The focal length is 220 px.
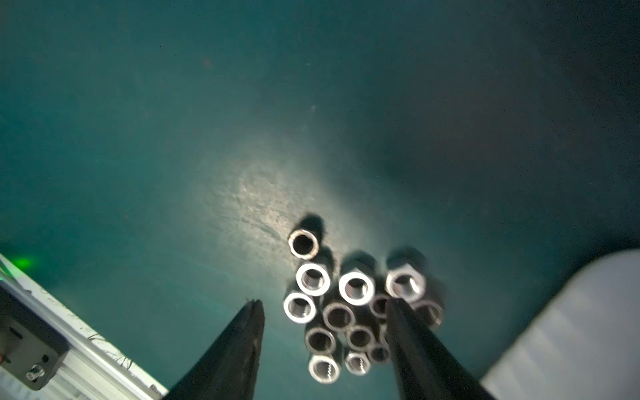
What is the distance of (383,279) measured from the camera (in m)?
0.156

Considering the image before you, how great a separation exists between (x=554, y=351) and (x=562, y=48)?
157 mm

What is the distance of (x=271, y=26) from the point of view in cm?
13.0

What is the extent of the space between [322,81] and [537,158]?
0.130m

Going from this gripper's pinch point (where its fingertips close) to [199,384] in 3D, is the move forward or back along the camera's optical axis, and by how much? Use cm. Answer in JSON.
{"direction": "back", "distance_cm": 3.8}

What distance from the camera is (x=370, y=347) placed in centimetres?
15.9

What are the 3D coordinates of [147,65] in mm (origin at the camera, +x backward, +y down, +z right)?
(-143, -77, -109)

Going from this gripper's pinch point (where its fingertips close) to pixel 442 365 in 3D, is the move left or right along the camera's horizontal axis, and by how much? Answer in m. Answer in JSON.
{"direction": "right", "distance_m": 0.036}

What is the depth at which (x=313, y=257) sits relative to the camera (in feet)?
0.508

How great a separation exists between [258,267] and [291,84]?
119 millimetres

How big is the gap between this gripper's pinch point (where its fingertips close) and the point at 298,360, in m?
0.114

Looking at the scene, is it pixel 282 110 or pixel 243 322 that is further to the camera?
pixel 282 110

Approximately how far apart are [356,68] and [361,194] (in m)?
0.070

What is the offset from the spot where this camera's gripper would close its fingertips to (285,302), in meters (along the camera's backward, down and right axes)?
(-0.064, 0.021, -0.024)

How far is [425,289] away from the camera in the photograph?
6.09 inches

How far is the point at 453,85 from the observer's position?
12.5 cm

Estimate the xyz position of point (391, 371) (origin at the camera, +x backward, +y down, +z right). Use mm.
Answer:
(-173, 126, 56)

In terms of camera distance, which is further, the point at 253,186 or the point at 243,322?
the point at 253,186

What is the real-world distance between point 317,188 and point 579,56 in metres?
0.153

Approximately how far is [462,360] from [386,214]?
11.8 centimetres

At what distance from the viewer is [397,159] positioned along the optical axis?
0.451ft

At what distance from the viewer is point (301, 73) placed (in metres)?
0.133

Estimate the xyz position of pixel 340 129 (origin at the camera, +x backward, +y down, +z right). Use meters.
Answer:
(-0.138, -0.037, 0.013)

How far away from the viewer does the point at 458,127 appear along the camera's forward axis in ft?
0.425

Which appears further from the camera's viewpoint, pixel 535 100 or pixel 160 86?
pixel 160 86

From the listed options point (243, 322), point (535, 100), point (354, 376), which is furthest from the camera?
point (354, 376)

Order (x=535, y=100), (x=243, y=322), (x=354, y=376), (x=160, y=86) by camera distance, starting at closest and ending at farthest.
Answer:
(x=243, y=322) → (x=535, y=100) → (x=160, y=86) → (x=354, y=376)
